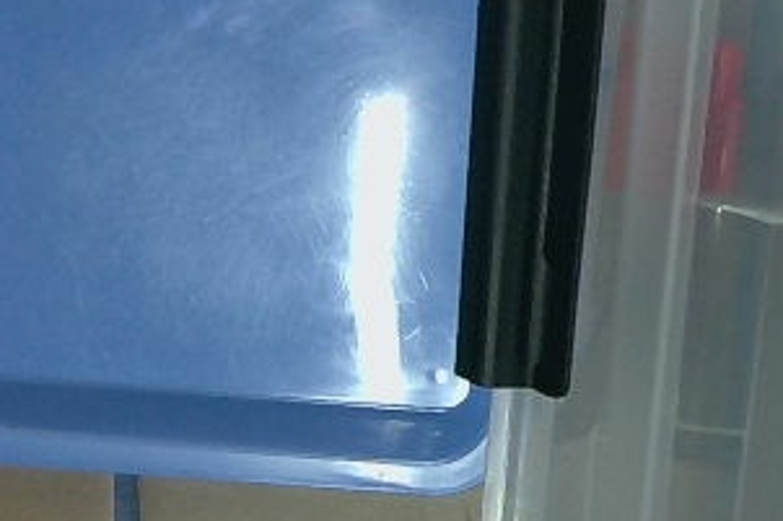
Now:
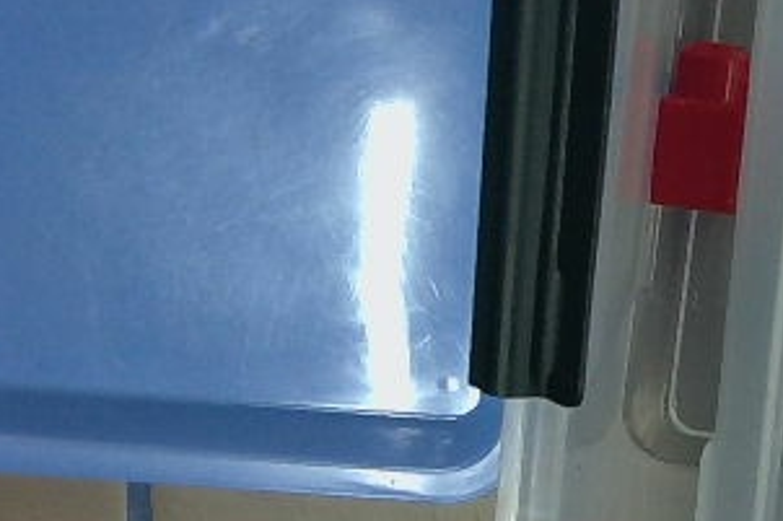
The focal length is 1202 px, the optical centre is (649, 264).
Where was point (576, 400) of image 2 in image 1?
[562, 391]
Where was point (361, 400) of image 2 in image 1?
[350, 392]
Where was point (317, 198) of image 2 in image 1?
[306, 189]
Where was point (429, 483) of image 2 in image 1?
[417, 475]
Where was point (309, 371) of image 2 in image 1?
[298, 363]
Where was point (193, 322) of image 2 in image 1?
[180, 314]
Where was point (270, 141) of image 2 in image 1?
[259, 132]
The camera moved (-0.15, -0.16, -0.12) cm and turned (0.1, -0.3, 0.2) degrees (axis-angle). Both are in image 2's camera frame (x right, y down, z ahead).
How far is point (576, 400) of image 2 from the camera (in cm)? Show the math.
Same point in image 1: (562, 391)
Lens distortion: small
Corrected for the turn = (562, 391) rotated by (-0.1, 0.3, -0.2) degrees = (569, 393)
Parallax in x = 569 − 576 = -7 px, too small to triangulate
Estimated depth ≈ 27.0 cm
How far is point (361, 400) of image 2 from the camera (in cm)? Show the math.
Same point in image 1: (350, 392)
Lens distortion: small
Corrected for the turn = (350, 392) rotated by (-0.1, 0.3, -0.2) degrees = (357, 395)
Parallax in y = 395 − 400 = -5 px, too small to triangulate
Estimated depth ≈ 46.5 cm
